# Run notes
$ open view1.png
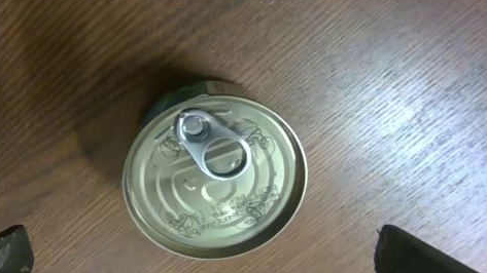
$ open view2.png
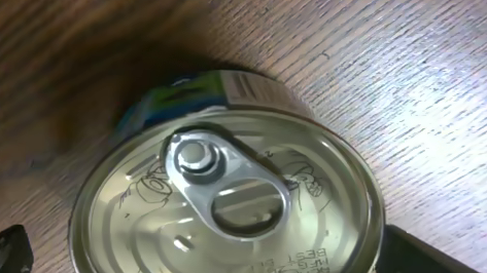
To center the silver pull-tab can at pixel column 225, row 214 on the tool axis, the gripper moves 0.5 centimeters to the right and 1.7 centimeters up.
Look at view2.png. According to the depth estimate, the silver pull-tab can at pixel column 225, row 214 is 8.0 centimeters from the camera.
